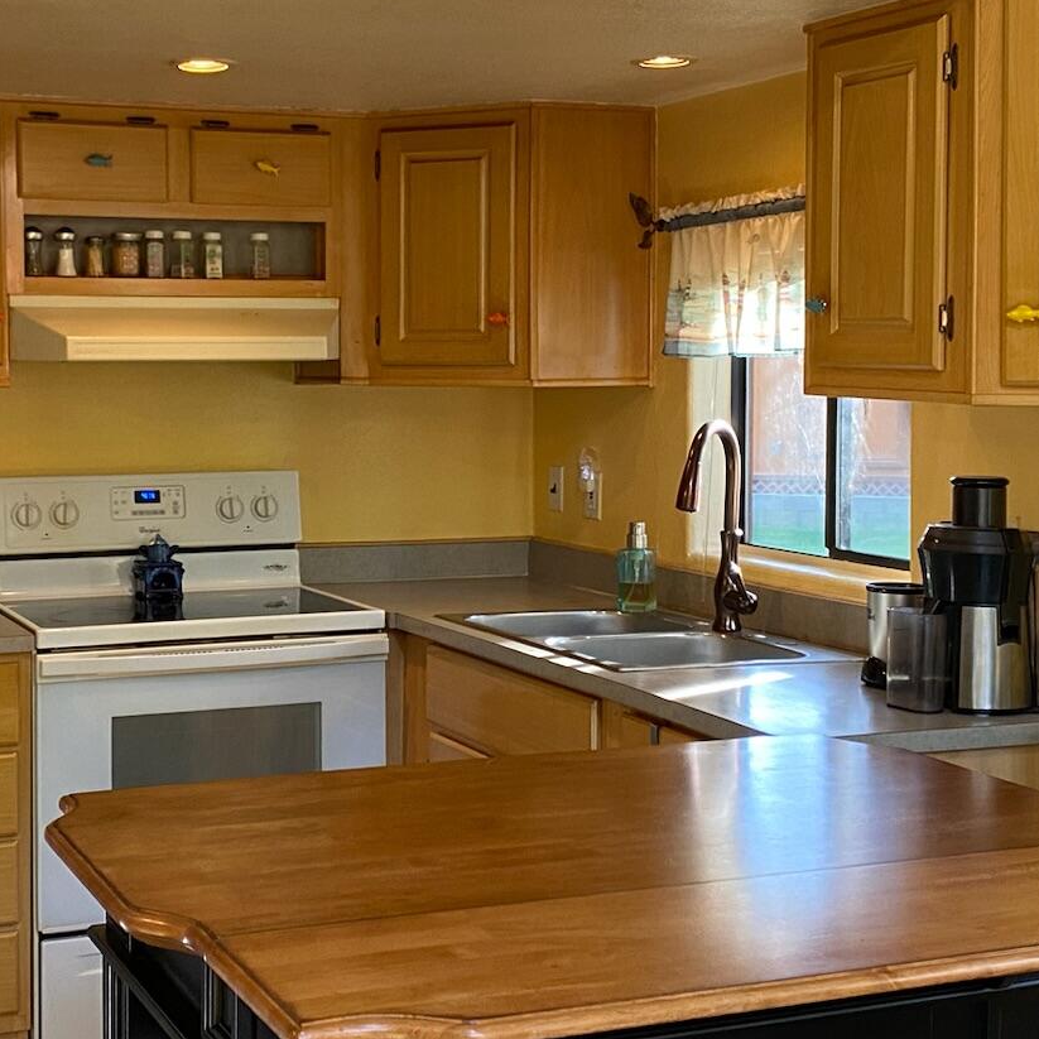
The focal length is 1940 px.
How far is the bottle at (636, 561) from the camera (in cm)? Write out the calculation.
Endpoints: (636, 520), (636, 613)
Physical size ≈ 20.8 cm
Size in pixels = 613 - 520 = 93 px
Depth = focal length × physical size / size in pixels = 1940 × 20.8 / 93 = 433.9 cm
